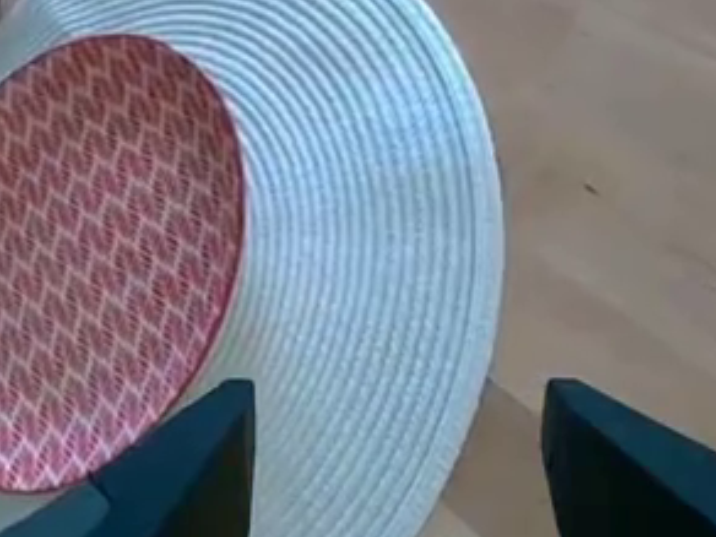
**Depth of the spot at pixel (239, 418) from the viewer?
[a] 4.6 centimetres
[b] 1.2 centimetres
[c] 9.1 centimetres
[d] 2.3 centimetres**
[c] 9.1 centimetres

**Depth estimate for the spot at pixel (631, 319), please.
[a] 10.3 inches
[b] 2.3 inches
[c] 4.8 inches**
[a] 10.3 inches

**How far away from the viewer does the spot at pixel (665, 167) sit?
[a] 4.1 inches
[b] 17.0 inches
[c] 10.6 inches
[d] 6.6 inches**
[c] 10.6 inches

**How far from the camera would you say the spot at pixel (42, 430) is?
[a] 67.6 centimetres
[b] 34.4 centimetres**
[b] 34.4 centimetres

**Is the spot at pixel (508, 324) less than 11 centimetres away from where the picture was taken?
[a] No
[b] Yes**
[a] No

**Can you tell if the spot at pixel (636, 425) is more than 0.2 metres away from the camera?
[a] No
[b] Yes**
[a] No

